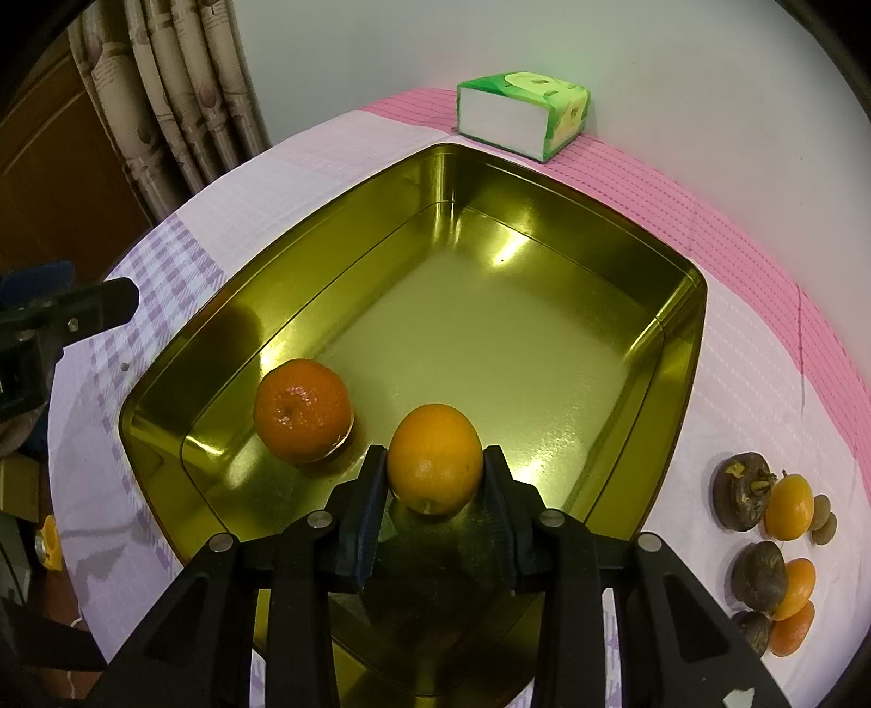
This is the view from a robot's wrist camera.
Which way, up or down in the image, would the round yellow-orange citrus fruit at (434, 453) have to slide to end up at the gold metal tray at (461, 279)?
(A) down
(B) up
B
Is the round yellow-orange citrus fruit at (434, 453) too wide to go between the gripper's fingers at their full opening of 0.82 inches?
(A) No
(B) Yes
B
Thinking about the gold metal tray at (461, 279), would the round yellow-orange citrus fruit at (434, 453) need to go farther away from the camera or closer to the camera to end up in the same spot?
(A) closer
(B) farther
B
